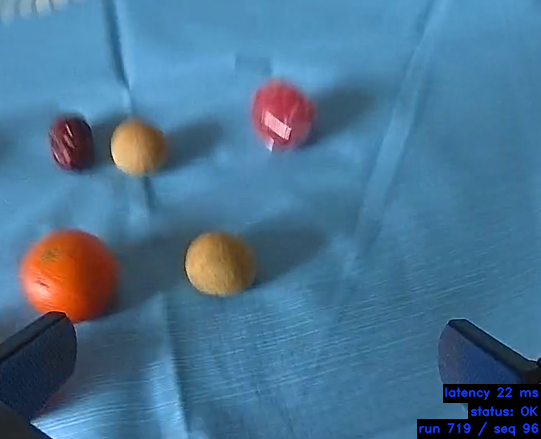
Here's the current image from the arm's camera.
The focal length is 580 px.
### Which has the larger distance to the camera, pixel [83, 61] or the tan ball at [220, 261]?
Pixel [83, 61]

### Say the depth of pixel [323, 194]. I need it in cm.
Approximately 25.5 centimetres

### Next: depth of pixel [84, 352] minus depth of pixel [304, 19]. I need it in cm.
Approximately -14.3 centimetres

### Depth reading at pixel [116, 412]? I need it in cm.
Approximately 18.8 centimetres

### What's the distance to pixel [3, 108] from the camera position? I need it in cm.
Approximately 29.9 centimetres

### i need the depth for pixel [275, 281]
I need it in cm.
Approximately 22.6 centimetres

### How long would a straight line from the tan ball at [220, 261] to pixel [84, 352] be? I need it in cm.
Approximately 6.1 centimetres

